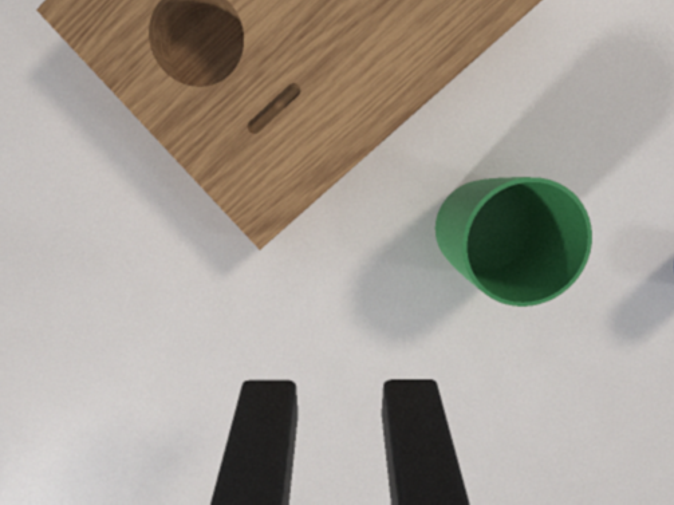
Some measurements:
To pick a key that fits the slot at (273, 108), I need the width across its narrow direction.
0.2 inches
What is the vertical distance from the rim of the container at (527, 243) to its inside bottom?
1.8 inches
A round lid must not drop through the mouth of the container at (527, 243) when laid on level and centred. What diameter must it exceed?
1.9 inches
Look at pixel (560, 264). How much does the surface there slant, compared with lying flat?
89°
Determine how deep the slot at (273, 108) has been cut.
0.3 inches
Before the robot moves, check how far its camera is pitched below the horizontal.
79°
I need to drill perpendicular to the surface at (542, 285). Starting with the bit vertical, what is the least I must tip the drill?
90°
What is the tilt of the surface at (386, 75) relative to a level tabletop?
0°
